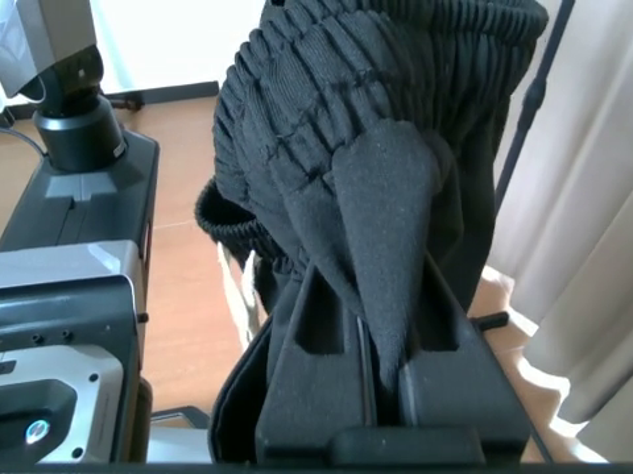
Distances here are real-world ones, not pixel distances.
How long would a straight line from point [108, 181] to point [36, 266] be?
143 mm

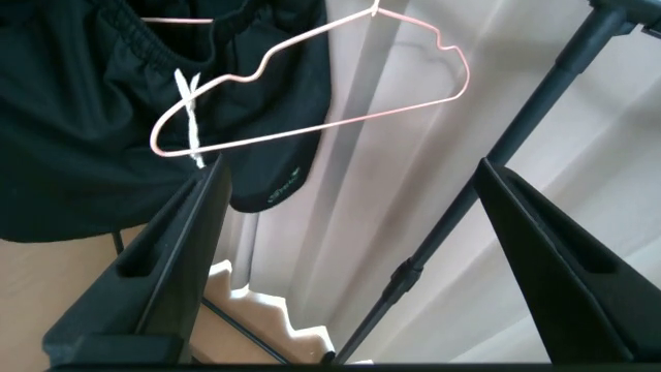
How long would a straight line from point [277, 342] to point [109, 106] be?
985 mm

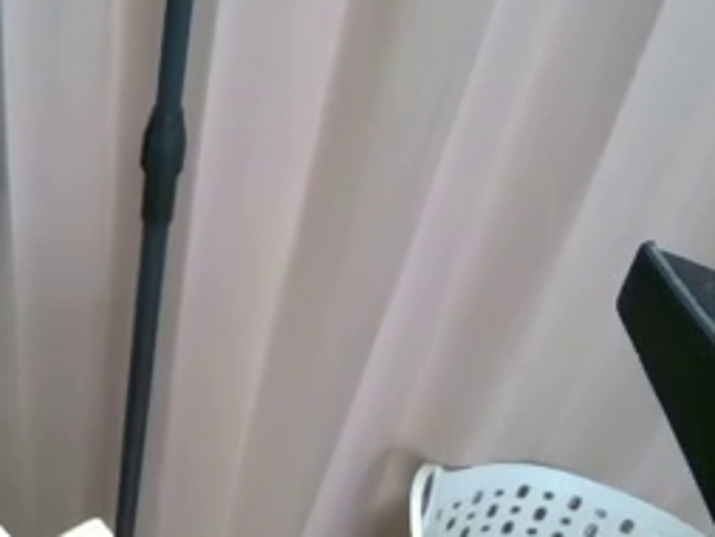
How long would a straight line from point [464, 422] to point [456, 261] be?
249 mm

